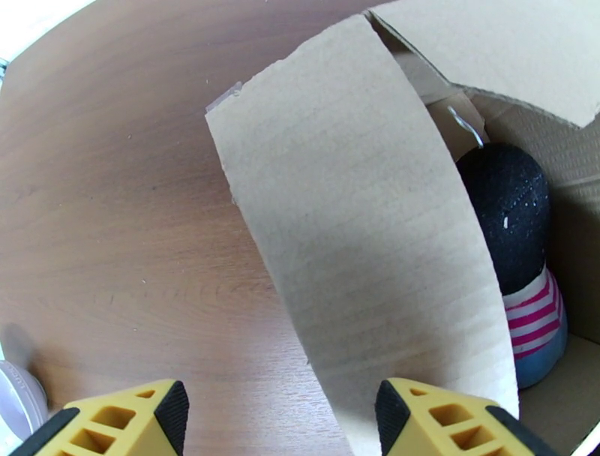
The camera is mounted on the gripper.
How far into the scene is the point at (303,442), counting from the camera in centimetres? A rough figure will do. Number only. -> 24
Where along the depth axis is the point at (102,391), counting from the camera in centimetres? A rough figure will do. Number only. -> 26
Tell me the distance from the viewpoint to the point at (301,225). (in centimetres) A rough figure will do. Number only. -> 10
